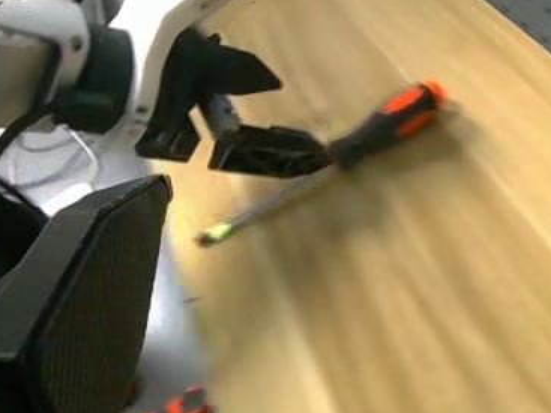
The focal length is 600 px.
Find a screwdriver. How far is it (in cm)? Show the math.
Location: (412, 110)
Endpoints: (205, 247), (441, 90)
Size in the image = sqrt((441 - 205)**2 + (247 - 90)**2) = 283 px
Physical size ~ 17.8 cm
Depth = focal length * physical size / size in the image = 600 * 17.8 / 283 = 37.7 cm
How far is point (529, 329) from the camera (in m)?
0.282
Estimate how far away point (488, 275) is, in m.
0.306
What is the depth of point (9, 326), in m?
0.062
